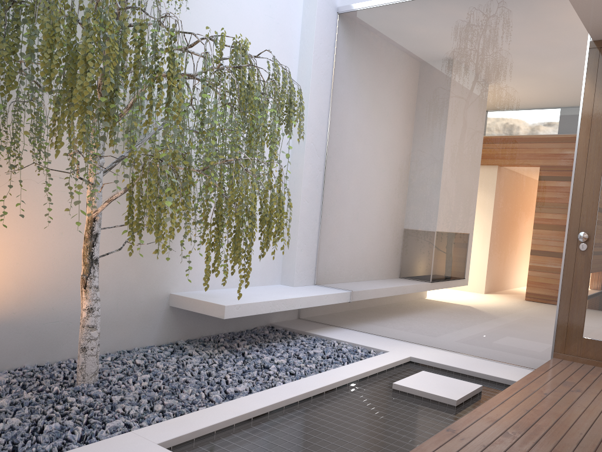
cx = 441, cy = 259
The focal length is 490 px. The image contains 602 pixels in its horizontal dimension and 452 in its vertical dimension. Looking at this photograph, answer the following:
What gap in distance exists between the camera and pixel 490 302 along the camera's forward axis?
166 inches

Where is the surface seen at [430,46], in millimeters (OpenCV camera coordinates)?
(-129, -1933, 4486)

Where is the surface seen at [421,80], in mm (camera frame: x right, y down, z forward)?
(-205, -1636, 4534)

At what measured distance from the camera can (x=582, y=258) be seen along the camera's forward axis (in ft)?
12.5

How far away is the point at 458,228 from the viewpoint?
436 centimetres

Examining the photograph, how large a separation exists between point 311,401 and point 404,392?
632 millimetres

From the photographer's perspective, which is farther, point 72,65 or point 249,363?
point 249,363

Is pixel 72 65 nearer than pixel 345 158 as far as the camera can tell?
Yes

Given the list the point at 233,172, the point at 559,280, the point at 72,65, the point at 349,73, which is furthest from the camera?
the point at 349,73

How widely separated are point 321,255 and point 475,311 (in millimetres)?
1837

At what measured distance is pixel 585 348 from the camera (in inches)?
150

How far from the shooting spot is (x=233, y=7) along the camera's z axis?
13.8 feet

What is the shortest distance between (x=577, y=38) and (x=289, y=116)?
7.40 feet

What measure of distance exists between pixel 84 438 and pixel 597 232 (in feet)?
11.1

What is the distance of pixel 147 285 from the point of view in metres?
3.85

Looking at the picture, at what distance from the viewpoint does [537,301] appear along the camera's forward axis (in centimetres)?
401

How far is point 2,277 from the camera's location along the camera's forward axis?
3056mm

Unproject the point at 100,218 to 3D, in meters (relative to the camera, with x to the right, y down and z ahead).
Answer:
(-2.05, -0.25, 2.98)

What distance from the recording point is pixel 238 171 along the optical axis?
270 cm

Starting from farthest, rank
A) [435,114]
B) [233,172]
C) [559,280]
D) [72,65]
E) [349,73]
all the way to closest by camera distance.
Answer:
[349,73], [435,114], [559,280], [233,172], [72,65]

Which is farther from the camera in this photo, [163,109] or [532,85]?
[532,85]

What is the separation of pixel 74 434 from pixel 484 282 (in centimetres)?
290

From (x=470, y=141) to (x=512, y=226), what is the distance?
85cm
